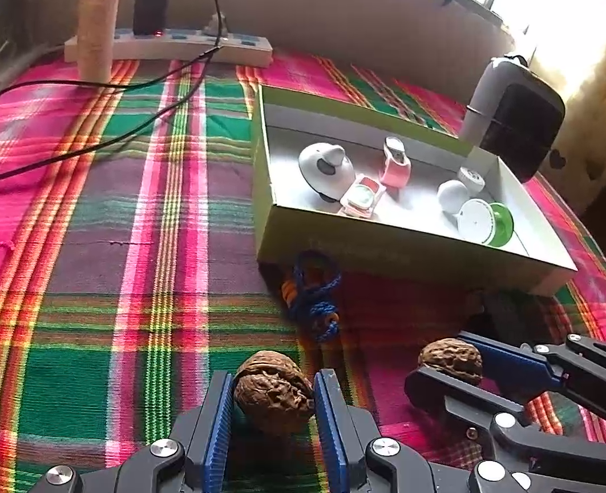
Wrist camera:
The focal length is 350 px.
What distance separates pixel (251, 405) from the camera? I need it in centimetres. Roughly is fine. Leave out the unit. 10
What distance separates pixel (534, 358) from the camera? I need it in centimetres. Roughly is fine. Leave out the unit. 13
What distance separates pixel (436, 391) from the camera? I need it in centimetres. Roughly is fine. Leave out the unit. 12
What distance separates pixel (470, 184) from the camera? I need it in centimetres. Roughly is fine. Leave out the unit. 28
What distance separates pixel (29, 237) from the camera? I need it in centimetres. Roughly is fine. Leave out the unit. 14
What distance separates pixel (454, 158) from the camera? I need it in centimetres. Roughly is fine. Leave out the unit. 30
